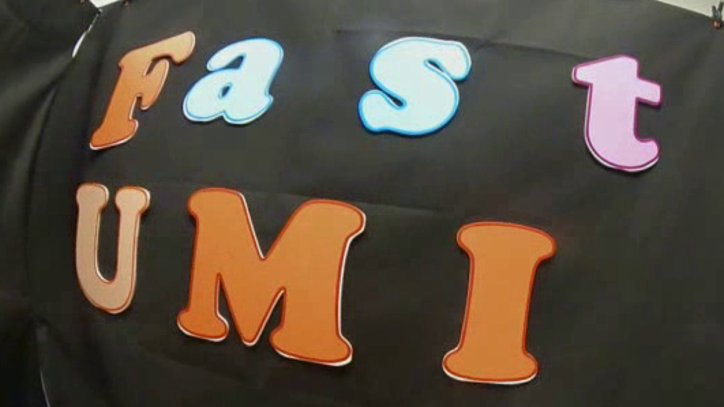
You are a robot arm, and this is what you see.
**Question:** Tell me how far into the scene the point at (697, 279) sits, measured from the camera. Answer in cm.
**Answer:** 61.0 cm

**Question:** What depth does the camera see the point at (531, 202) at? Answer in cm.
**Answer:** 70.5 cm

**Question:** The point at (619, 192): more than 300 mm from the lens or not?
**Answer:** yes

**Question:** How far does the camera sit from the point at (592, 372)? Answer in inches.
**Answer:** 23.8 in

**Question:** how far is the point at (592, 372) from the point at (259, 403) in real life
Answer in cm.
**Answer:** 61.0 cm

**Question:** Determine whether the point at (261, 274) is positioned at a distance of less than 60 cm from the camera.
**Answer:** no

